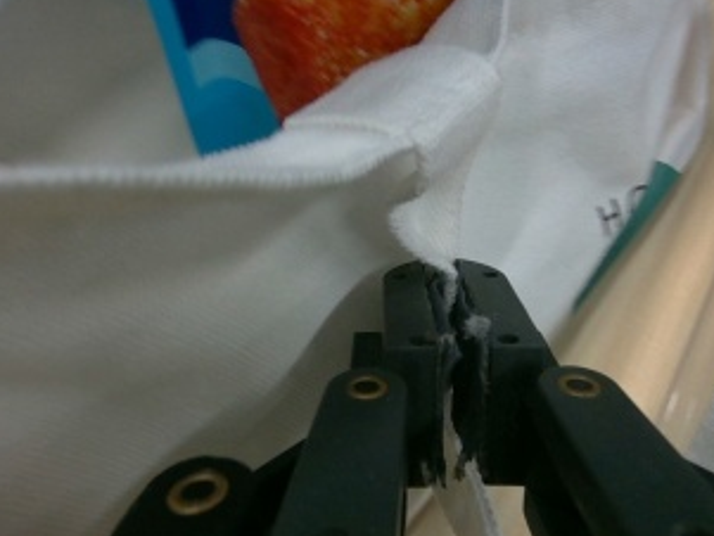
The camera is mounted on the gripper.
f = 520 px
**Question:** Does the camera see point (273, 335) at a greater distance than point (700, 250)? Answer yes or no.
**Answer:** no

**Question:** Relative to the camera, is point (708, 311) farther off than point (202, 444)? Answer yes or no.
**Answer:** yes

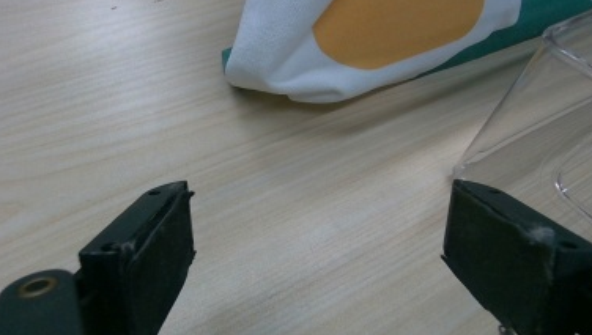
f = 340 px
**Question:** Relative to the camera, is point (361, 117) farther off than point (503, 260)? Answer yes or no.
**Answer:** yes

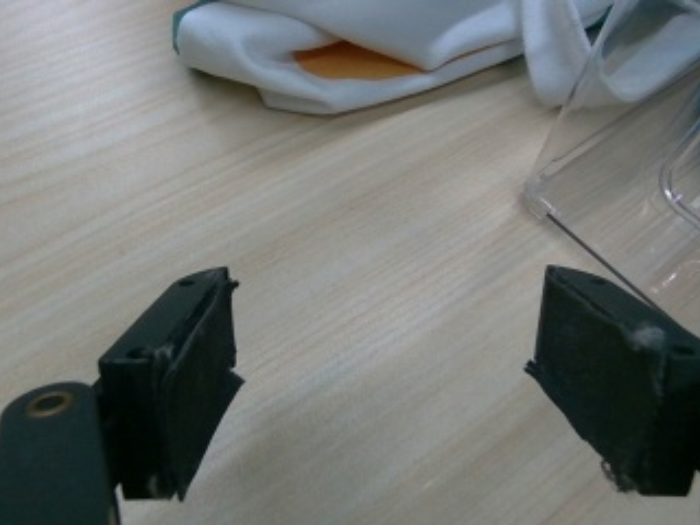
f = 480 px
**Question:** Relative to the camera, is point (644, 112) farther off than point (197, 298)? Answer yes or no.
**Answer:** yes

